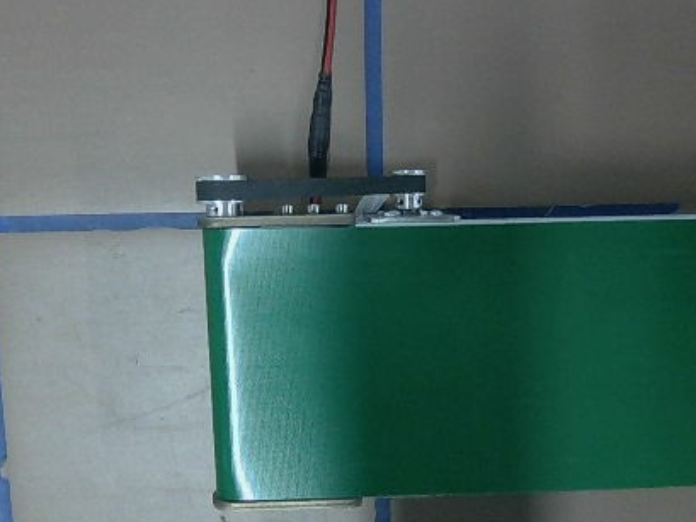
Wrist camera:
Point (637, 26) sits 19 inches from the camera.
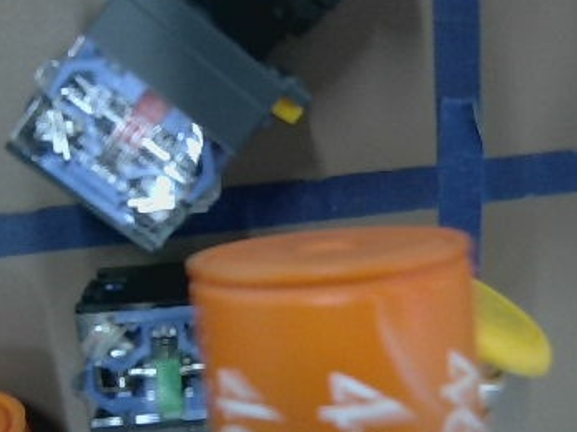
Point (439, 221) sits 7 inches from the camera.
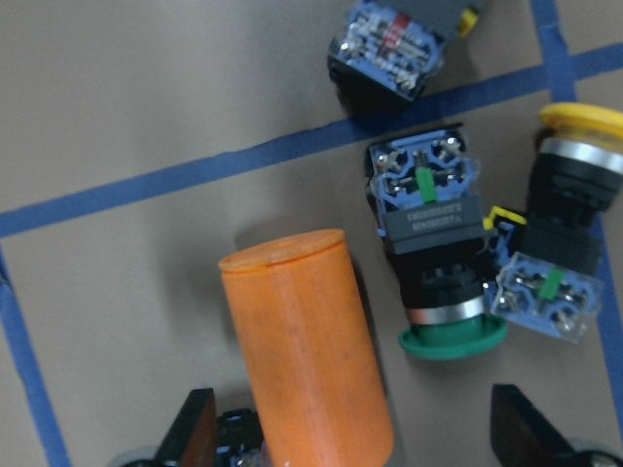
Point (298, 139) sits 7 inches from the camera.
